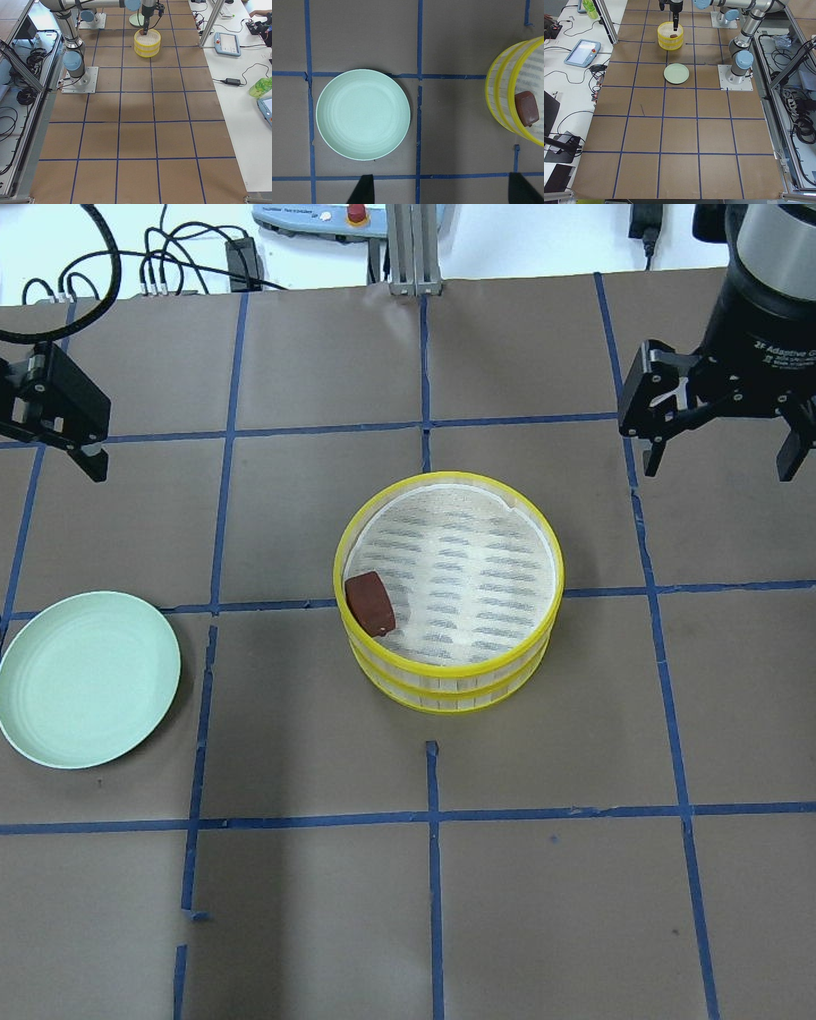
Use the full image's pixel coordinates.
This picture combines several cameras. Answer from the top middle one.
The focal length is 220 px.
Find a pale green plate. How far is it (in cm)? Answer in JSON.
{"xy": [363, 115], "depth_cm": 50.1}
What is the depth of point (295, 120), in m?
0.49
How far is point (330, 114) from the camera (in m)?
0.49
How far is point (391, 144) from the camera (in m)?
0.50
